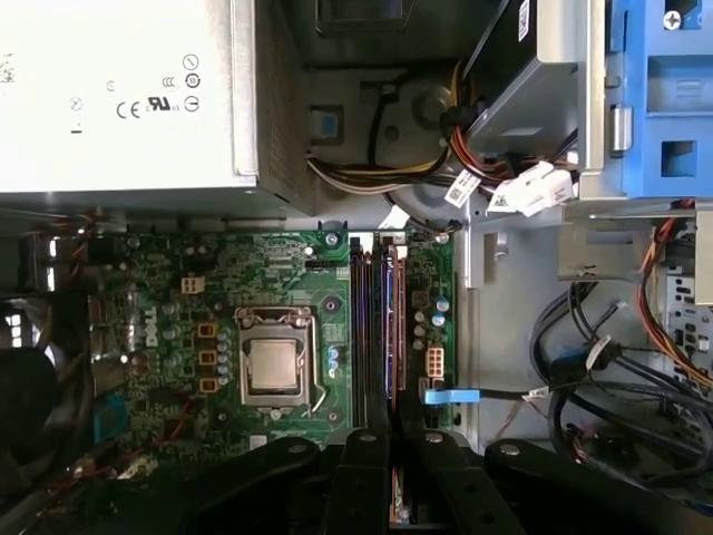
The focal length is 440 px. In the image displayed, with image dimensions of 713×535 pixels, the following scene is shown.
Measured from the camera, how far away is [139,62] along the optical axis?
5.71 inches

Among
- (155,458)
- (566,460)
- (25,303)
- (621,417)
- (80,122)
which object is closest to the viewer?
(566,460)

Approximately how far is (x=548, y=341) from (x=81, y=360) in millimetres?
295

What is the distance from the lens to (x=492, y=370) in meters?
0.31

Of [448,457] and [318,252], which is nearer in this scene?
[448,457]

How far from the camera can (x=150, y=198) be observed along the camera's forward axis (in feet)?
0.58

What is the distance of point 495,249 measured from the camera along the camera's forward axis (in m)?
0.30

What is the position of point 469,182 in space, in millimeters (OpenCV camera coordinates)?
(66, -53, 260)

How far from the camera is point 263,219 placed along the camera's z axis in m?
0.29

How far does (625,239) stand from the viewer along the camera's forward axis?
24.4 centimetres

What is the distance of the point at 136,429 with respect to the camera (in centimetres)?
30.1

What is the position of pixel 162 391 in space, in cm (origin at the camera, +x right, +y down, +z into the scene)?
(-13.2, 8.1, 29.6)

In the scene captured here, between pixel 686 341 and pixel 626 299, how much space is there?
0.04 metres

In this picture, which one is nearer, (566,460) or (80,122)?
(566,460)

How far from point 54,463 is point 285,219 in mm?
185

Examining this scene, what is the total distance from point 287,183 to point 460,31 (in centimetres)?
12.6

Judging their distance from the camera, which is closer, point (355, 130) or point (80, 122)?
point (80, 122)

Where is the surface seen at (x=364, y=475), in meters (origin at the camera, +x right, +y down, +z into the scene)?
(0.002, 0.043, 0.092)

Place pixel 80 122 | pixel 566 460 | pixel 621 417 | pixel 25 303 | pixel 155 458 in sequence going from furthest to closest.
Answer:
pixel 155 458, pixel 621 417, pixel 25 303, pixel 80 122, pixel 566 460

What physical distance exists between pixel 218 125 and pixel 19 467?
0.596 feet

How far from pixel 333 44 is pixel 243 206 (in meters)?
0.12

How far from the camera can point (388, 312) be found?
11.06 inches

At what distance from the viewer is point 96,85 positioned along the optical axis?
5.74 inches
